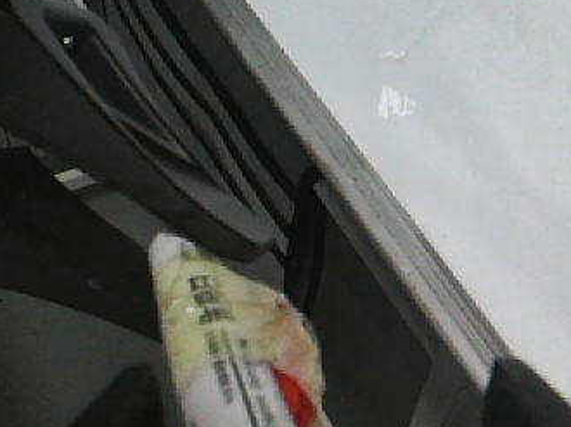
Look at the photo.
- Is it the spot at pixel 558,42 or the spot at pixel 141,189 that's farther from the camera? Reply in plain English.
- The spot at pixel 558,42, I'd say.
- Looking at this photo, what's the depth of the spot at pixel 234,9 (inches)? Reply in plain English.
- It's about 17 inches away.
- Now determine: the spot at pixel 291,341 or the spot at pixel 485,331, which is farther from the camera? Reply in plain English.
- The spot at pixel 485,331 is deeper.
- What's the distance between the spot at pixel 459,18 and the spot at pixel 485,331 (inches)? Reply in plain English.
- That's roughly 5 inches.
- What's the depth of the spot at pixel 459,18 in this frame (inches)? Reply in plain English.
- Its depth is about 14 inches.
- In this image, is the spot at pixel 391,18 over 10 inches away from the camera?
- Yes.
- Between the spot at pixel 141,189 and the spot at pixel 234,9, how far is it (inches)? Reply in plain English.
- Roughly 12 inches in a straight line.
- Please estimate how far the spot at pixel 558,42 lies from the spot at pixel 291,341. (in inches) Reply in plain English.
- ~10 inches
